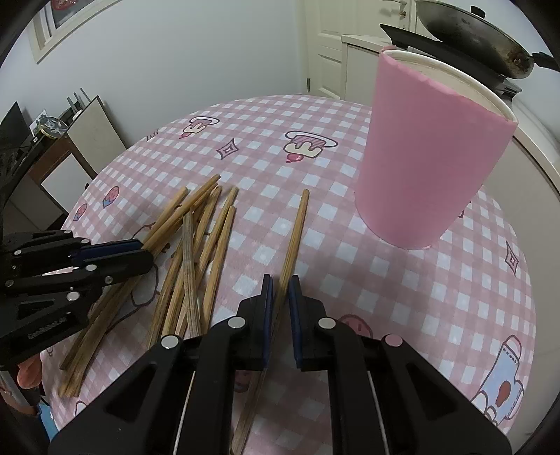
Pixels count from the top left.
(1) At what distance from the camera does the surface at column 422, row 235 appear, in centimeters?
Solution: 11.6 centimeters.
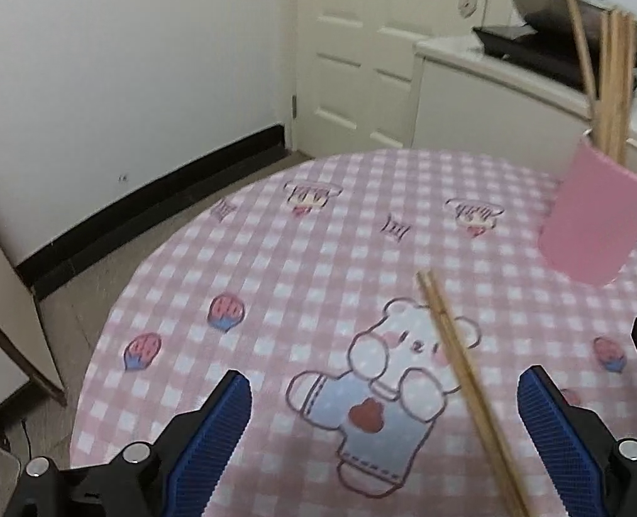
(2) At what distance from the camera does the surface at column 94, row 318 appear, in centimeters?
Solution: 116.1 centimeters.
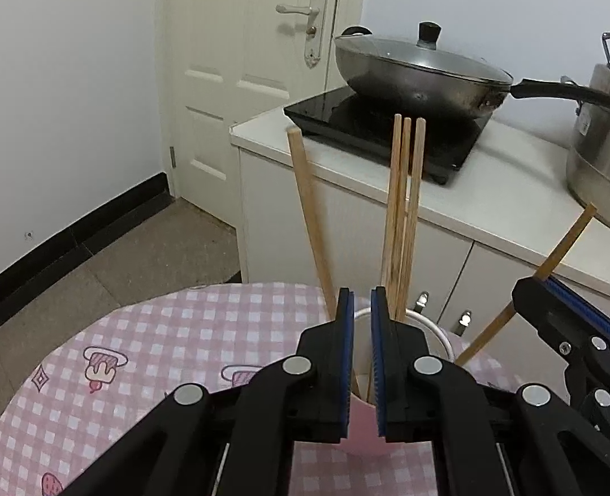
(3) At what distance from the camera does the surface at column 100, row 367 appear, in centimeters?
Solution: 29.0 centimeters.
